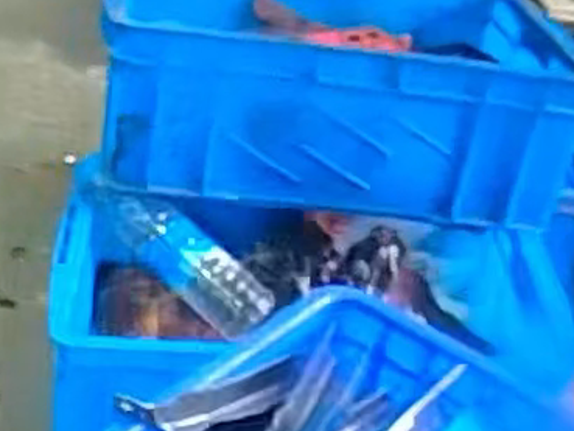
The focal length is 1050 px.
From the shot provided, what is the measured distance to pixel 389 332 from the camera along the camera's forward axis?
754mm

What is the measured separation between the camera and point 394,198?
3.365ft

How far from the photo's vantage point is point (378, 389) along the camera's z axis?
0.75 metres

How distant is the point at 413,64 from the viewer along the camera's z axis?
960 millimetres

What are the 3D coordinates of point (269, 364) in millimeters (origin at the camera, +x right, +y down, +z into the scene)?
(-12, 102, 717)

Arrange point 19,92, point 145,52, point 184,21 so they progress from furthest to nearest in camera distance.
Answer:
point 19,92
point 184,21
point 145,52

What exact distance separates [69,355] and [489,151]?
436 millimetres

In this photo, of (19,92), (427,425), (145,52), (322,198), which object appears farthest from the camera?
(19,92)

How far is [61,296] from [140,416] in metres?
0.32

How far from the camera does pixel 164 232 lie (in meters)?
1.01

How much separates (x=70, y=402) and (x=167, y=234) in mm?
195

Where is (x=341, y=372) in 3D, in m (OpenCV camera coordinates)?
(0.038, 0.111, 0.747)

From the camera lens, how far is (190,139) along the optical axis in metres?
0.96

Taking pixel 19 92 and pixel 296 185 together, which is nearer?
pixel 296 185

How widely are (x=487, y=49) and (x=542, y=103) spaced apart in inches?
11.68

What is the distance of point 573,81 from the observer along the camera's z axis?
98.4cm

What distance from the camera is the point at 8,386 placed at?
41.11 inches

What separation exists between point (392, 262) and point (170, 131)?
26.4 cm

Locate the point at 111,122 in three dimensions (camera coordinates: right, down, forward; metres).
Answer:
(-0.159, -0.085, 0.948)

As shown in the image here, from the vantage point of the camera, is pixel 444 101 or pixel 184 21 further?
pixel 184 21

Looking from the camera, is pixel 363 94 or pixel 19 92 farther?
pixel 19 92

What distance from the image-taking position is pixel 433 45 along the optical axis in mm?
1260

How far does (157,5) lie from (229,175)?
27.0 cm
